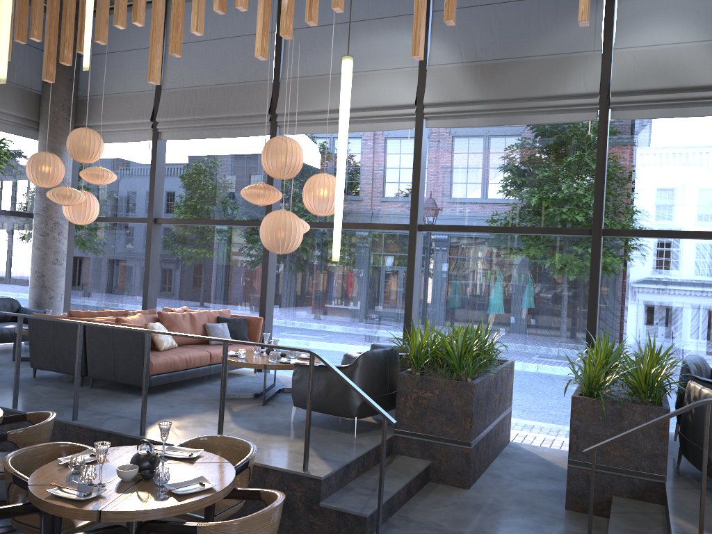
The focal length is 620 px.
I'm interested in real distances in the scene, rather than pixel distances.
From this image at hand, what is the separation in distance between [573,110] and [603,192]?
0.97 metres

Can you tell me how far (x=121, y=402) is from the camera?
6.05m

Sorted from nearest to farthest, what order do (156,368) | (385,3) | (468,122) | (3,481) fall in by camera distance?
(3,481) → (156,368) → (468,122) → (385,3)

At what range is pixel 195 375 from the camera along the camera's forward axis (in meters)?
6.99

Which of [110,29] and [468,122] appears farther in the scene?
[110,29]

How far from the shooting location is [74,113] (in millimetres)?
9699

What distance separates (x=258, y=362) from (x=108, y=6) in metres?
3.78

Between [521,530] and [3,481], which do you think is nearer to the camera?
[521,530]

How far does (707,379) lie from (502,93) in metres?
3.64

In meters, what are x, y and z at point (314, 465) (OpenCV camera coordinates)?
(-0.30, 1.44, 4.48)

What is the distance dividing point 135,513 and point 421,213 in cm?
523

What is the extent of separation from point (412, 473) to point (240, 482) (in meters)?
1.50

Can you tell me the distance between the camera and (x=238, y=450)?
4.25 m

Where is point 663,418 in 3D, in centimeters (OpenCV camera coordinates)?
(171, 84, 344)

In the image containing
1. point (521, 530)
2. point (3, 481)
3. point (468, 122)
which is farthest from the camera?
point (468, 122)

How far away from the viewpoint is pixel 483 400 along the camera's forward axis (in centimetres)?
555

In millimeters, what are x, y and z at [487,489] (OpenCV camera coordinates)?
(1113, 1892, 5235)

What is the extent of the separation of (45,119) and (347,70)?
8018 mm

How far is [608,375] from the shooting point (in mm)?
5238

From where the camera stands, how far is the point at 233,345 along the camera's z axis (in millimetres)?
7833

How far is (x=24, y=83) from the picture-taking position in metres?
9.45

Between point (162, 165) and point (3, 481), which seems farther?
point (162, 165)

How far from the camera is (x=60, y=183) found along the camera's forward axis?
31.2ft
